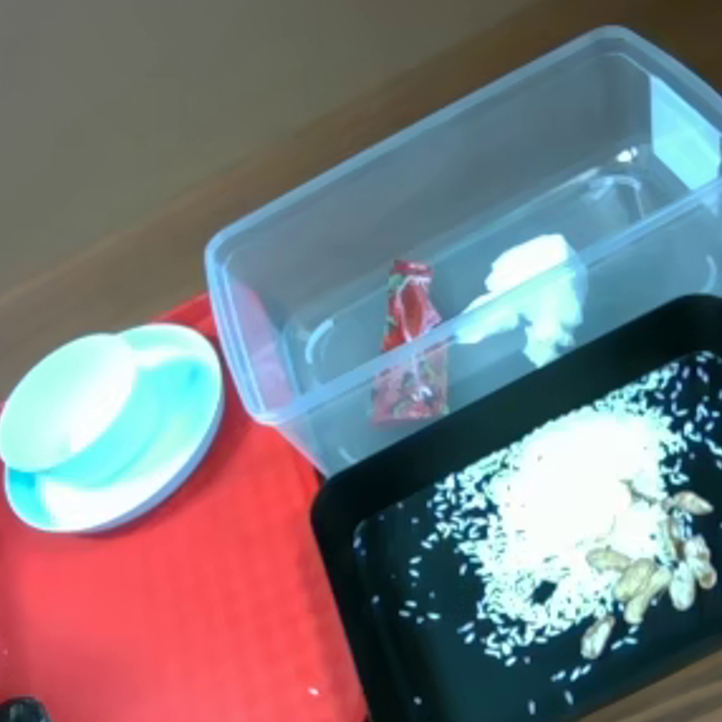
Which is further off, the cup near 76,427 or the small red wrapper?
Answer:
The cup.
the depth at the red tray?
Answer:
Roughly 50.8 cm.
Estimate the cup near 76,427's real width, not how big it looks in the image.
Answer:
Roughly 10.6 cm.
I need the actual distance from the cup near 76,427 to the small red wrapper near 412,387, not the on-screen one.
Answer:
Roughly 25.1 cm.
